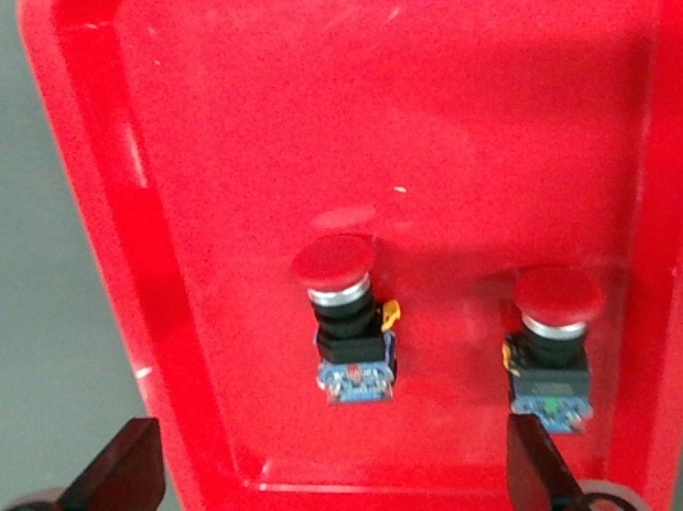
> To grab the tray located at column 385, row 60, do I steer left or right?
right
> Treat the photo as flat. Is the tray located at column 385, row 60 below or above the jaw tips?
above
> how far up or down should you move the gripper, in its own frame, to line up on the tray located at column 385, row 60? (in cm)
up: 12.5
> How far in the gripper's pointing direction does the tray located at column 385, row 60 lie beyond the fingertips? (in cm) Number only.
9.0
